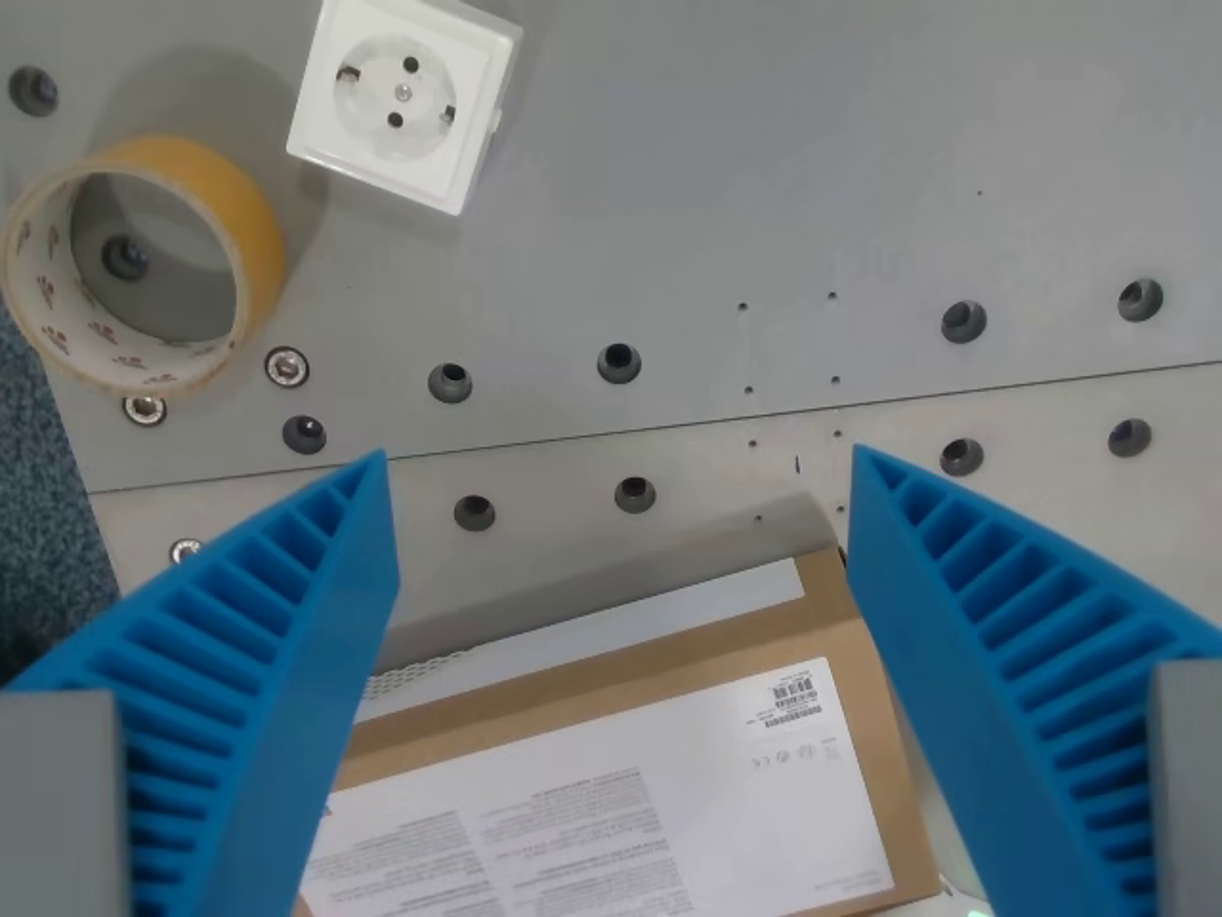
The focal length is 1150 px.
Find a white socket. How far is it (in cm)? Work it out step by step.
Pixel: (405, 81)
Edges: (307, 65), (498, 120)
Size in the image = √((498 - 307)² + (120 - 65)²) = 199 px
Physical size ≈ 6.4 cm
Distance = focal length · physical size / size in the image = 1150 · 6.4 / 199 = 37.0 cm
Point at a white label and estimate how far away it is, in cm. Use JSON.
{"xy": [715, 803], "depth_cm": 49.3}
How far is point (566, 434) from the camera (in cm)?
48.9
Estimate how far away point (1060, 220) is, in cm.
45.4
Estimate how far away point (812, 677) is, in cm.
46.7
